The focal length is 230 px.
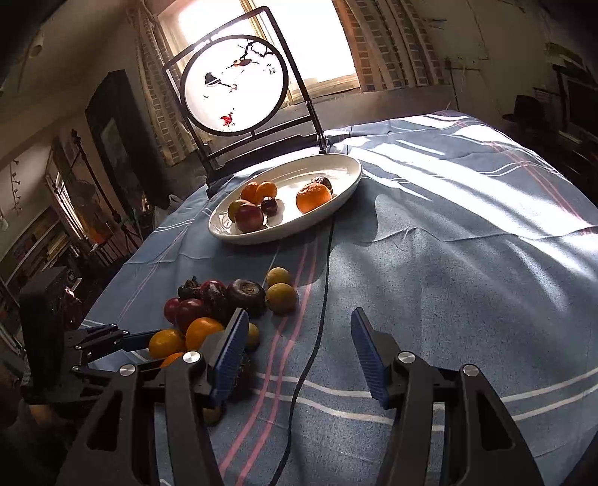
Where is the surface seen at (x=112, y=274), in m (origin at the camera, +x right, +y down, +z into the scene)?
(-2.580, 0.271, 2.367)

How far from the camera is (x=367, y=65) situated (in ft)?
2.505

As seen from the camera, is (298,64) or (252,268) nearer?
(252,268)

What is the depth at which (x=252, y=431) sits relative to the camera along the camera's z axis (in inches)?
4.55

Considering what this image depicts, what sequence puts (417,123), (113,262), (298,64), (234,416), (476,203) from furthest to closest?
(113,262) → (298,64) → (417,123) → (476,203) → (234,416)

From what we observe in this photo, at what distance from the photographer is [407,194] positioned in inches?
10.87

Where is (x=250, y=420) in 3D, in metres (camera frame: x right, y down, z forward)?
(-0.034, 0.112, 0.123)

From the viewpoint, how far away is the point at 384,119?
1.005 metres

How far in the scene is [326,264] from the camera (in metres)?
0.225

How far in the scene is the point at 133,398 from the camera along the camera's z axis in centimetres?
4.9

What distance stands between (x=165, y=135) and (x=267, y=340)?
1.428 meters

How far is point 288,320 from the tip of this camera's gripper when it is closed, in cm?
6.5

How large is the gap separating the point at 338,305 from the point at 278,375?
0.071m

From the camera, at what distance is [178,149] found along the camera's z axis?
114.3 centimetres

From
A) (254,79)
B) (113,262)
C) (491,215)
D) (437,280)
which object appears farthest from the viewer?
(113,262)

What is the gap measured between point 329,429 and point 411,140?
0.550 m

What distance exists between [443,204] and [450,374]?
0.226 meters

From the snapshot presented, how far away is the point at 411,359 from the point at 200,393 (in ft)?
0.249

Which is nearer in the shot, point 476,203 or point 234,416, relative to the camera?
point 234,416

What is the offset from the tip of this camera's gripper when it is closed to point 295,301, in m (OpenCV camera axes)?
(-0.005, 0.004, 0.068)

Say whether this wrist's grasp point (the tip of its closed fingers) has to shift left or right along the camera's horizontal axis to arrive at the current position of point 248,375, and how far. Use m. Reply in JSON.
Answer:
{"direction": "left", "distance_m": 0.041}

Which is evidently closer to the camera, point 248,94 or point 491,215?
point 491,215

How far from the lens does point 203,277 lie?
293mm

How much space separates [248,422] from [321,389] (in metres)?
0.056

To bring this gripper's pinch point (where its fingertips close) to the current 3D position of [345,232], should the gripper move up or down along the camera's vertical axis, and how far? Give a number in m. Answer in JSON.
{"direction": "up", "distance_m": 0.061}

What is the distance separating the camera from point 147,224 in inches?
63.05

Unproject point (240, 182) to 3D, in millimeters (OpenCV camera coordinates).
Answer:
(-161, -195, 584)
